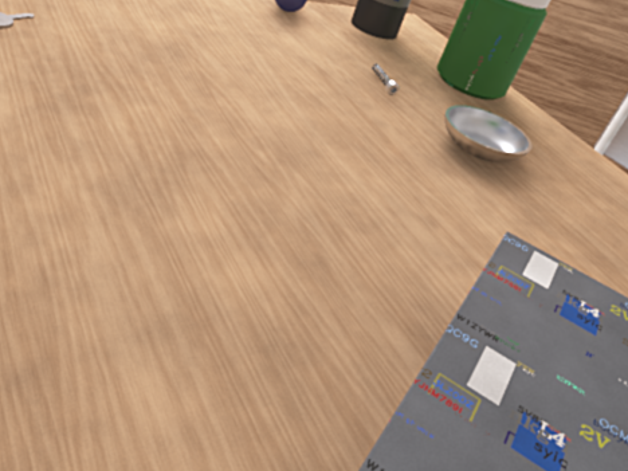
Q: Camera-to-jar located at (493,32) range? Tell me briefly.
A: Approximately 63.9 cm.
Q: Camera-to-bowl located at (486,133) range? Tell me briefly.
A: Approximately 60.2 cm.
Q: Camera-to-point at (199,265) range? Tell me briefly.
A: Approximately 35.4 cm.
